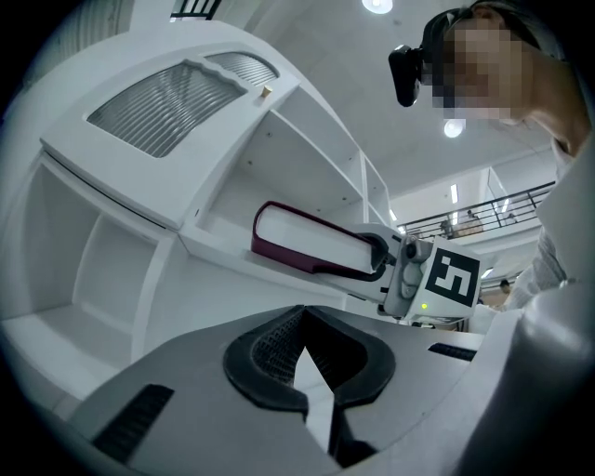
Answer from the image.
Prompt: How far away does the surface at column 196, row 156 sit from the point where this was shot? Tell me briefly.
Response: Around 14.0 centimeters.

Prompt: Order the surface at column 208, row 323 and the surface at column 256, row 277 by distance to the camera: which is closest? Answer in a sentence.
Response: That would be the surface at column 208, row 323.

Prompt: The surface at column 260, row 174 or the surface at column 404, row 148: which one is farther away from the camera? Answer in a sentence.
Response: The surface at column 404, row 148 is the farther one.

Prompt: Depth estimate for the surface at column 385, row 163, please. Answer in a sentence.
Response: The depth is 358.7 centimeters.

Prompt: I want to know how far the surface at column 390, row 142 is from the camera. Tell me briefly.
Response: Around 302.3 centimeters.

